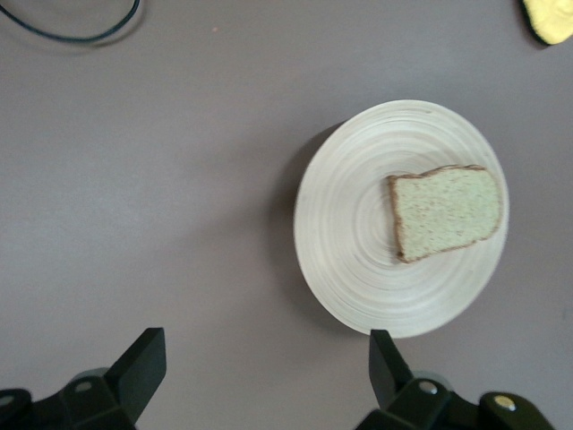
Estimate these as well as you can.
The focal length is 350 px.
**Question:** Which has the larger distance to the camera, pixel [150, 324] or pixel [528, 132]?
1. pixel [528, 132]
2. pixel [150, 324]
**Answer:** 1

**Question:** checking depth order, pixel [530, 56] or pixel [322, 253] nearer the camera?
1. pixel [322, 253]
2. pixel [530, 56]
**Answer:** 1

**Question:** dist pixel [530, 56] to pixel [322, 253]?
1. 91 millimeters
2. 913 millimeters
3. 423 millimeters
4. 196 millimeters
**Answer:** 3

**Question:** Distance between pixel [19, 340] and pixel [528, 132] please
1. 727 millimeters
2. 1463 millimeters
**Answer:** 1

